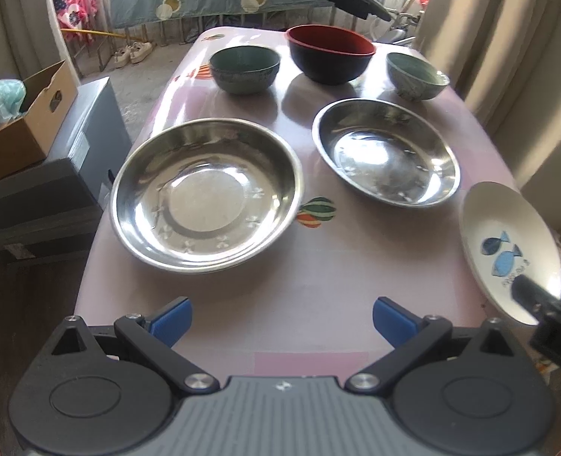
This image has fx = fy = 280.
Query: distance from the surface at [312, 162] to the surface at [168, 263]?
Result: 200 millimetres.
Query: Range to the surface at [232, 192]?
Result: 289 millimetres.
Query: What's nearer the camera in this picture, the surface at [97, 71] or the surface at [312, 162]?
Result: The surface at [312, 162].
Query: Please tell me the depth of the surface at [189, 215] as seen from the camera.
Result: 272 millimetres.
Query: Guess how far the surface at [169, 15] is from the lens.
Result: 1384 millimetres.
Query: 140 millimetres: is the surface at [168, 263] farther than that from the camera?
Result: Yes.
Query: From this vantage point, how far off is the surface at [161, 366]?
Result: 64 millimetres.
